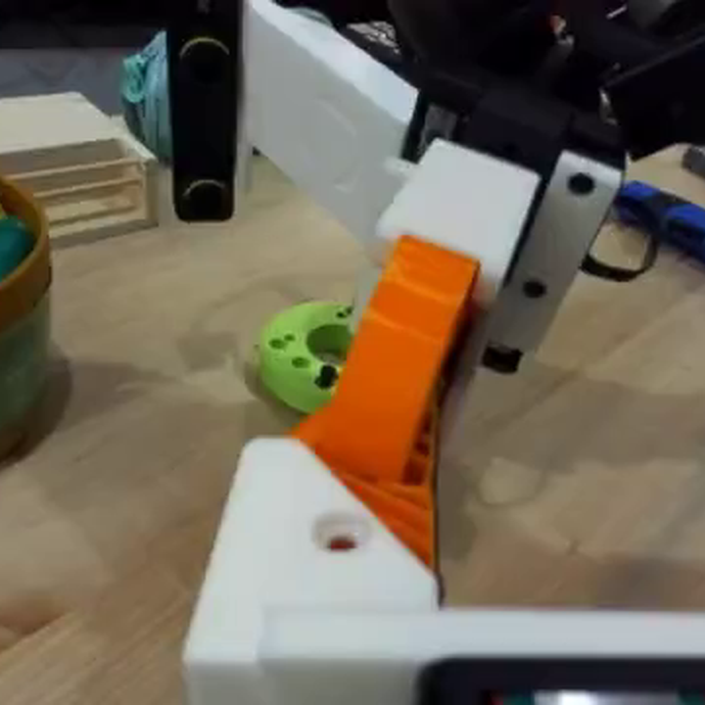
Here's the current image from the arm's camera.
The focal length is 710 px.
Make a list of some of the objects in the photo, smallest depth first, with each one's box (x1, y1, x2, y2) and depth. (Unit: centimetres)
1. lime green plastic ring: [258, 302, 352, 413]; 39.6 cm
2. teal cloth: [119, 31, 172, 164]; 53.3 cm

